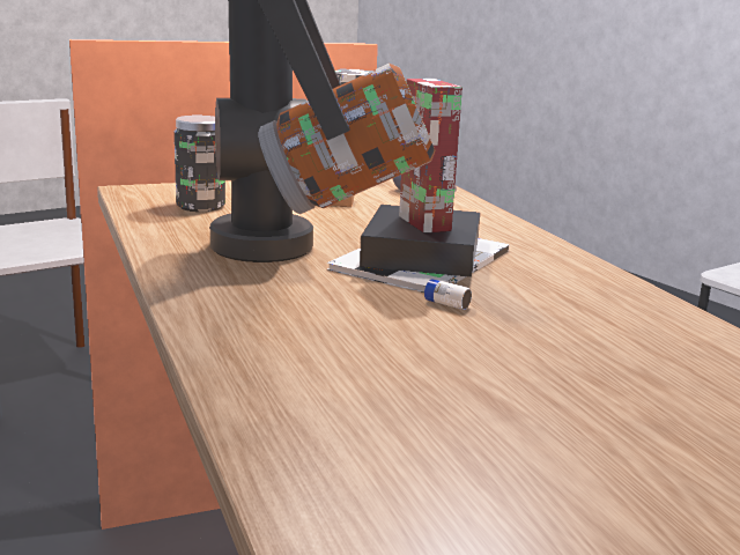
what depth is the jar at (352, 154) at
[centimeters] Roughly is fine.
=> 63
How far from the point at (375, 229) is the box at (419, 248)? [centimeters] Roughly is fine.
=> 7
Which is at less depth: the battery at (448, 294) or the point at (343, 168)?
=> point at (343, 168)
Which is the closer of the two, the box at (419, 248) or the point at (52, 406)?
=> box at (419, 248)
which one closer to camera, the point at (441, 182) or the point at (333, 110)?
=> point at (333, 110)
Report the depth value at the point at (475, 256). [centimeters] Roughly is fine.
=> 120
